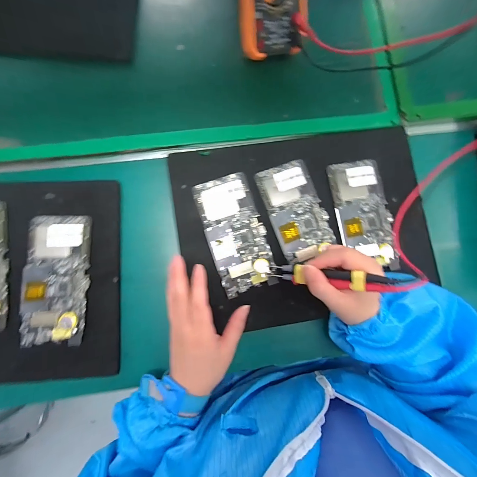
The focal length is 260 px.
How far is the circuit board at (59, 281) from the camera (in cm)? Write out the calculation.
Endpoints: (56, 216), (53, 342)
Actual span ≈ 15.6 cm
Apparent span = √((56 - 53)² + (342 - 216)²) = 126 px
Distance from the camera = focal length × actual span / apparent span = 260 × 15.6 / 126 = 32.2 cm
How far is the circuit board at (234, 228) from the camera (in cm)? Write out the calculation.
Endpoints: (216, 178), (252, 287)
Actual span ≈ 15.2 cm
Apparent span = √((252 - 216)² + (287 - 178)²) = 115 px
Distance from the camera = focal length × actual span / apparent span = 260 × 15.2 / 115 = 34.4 cm
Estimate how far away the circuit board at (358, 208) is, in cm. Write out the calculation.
Endpoints: (368, 159), (391, 269)
Actual span ≈ 15.4 cm
Apparent span = √((391 - 368)² + (269 - 159)²) = 112 px
Distance from the camera = focal length × actual span / apparent span = 260 × 15.4 / 112 = 35.8 cm
